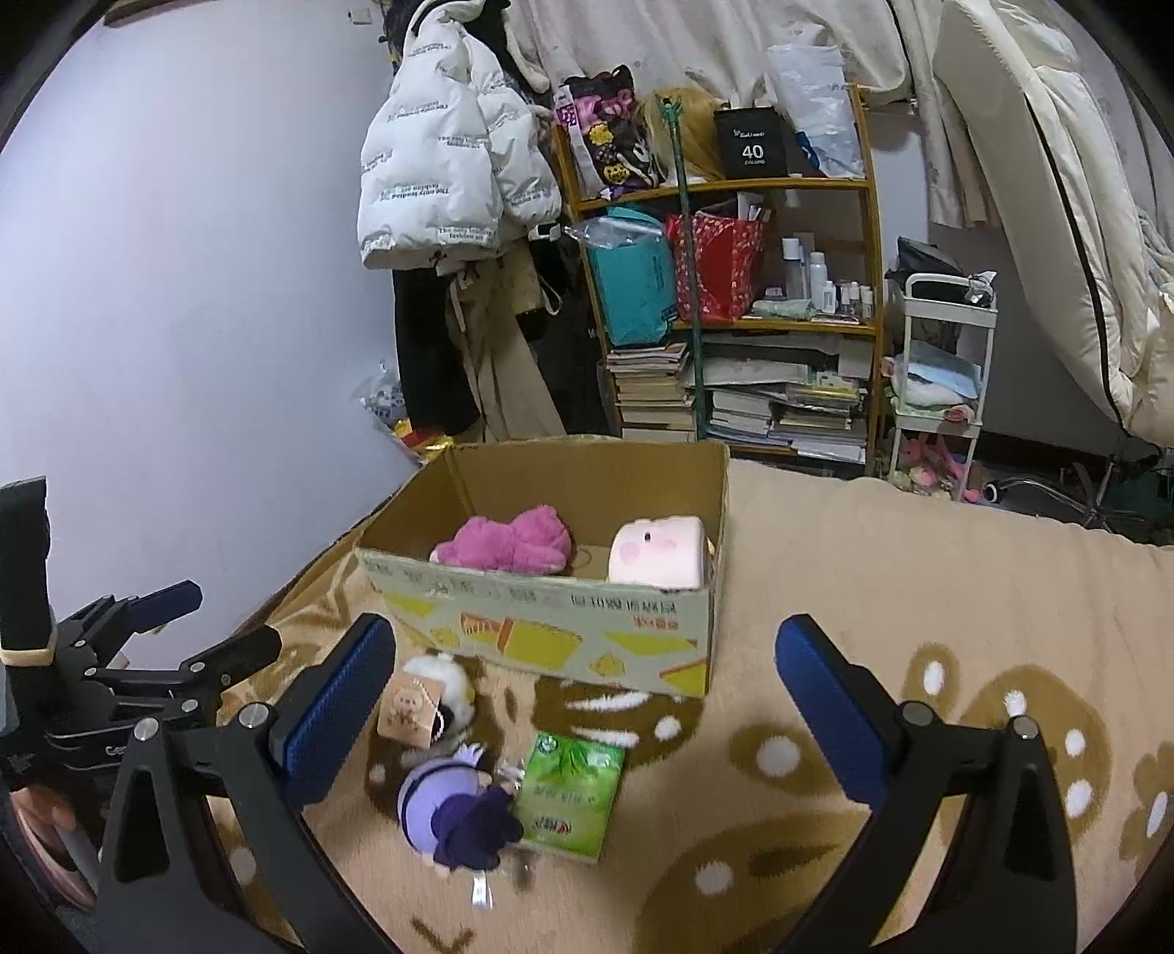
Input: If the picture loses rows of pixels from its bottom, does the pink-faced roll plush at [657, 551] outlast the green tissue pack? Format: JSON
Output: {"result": "yes"}
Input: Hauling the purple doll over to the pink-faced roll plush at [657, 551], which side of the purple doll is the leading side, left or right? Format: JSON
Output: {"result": "right"}
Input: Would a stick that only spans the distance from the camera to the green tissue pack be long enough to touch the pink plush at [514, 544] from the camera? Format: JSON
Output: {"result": "no"}
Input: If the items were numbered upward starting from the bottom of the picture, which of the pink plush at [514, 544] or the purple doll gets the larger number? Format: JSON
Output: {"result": "the pink plush"}
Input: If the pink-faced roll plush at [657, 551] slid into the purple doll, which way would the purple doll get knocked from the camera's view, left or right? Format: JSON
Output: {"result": "left"}
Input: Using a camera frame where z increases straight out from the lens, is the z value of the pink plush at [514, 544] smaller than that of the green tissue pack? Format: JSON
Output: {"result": "no"}
